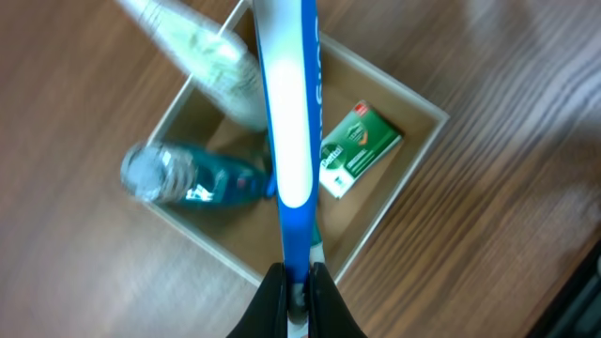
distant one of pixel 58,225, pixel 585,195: pixel 58,225
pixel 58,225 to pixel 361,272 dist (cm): 35.4
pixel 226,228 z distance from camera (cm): 31.6
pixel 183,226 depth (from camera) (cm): 23.9
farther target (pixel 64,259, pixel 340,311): pixel 64,259
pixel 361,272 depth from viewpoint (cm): 32.4
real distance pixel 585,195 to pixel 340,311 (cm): 37.4
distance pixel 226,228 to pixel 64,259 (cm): 20.9
